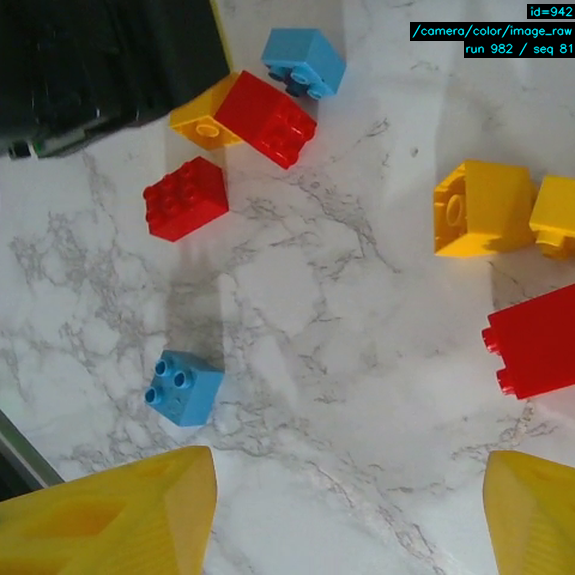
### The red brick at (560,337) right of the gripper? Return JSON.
{"result": true}

